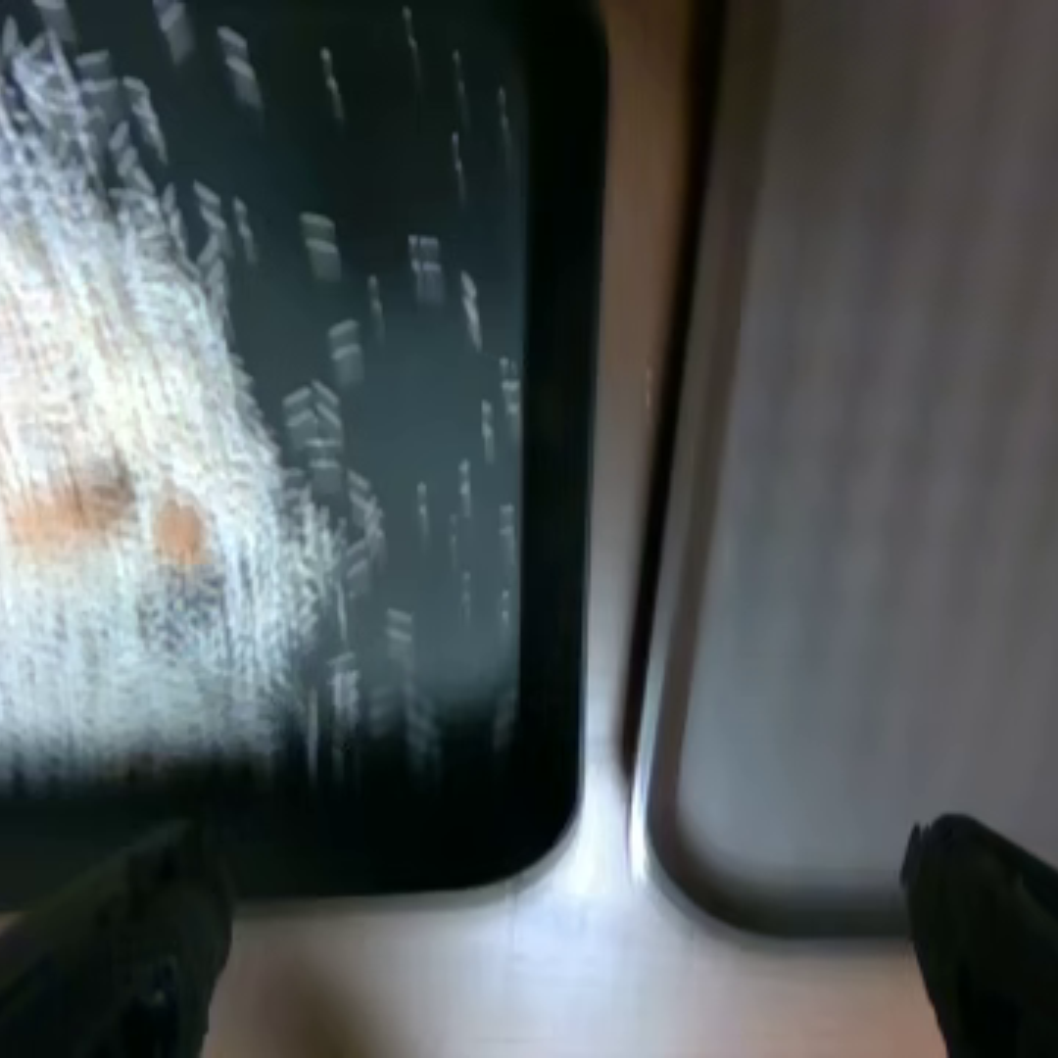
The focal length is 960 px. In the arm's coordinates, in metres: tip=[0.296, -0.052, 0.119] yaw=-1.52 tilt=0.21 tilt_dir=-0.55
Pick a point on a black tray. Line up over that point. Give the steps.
Black tray: pixel (339, 824)
Spot straight below the gripper: (487, 523)
Gap right in the picture ≈ -0.036 m
Gap up in the picture ≈ -0.067 m
Picture right, in the arm's axes = (cos(yaw), sin(yaw)) = (cos(-1.52), sin(-1.52)) = (0.051, -0.999)
Picture up, in the arm's axes = (-sin(yaw), cos(yaw)) = (0.999, 0.051)
Move = gap right * picture right + gap up * picture up = -0.036 * (0.051, -0.999) + (-0.067) * (0.999, 0.051) = (-0.069, 0.033) m
Target = tip + move = (0.296, -0.052) + (-0.069, 0.033) = (0.227, -0.019) m
Length of the move = sqrt((-0.069)^2 + 0.033^2) = 0.076 m
Lined up to begin with (within 0.02 m)? 0.076 >= 0.02, so no
